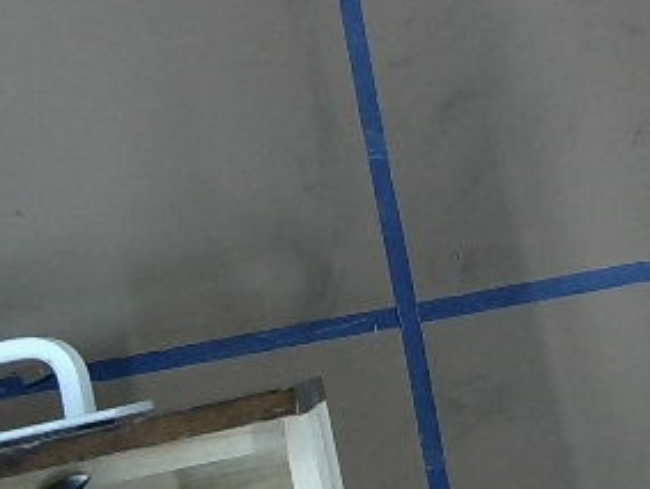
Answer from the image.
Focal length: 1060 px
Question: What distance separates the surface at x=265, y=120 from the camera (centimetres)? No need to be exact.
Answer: 51

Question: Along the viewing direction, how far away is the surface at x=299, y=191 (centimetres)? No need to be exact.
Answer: 51

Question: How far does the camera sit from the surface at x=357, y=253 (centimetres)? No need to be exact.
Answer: 51

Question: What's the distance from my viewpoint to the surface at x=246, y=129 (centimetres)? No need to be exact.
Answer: 51

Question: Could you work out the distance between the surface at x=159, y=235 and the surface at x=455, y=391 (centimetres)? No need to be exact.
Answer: 16

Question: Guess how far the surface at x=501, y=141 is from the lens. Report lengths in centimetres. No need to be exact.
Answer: 50

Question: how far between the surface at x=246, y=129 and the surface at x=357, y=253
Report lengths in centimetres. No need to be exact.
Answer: 8

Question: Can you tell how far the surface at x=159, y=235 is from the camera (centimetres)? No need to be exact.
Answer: 52

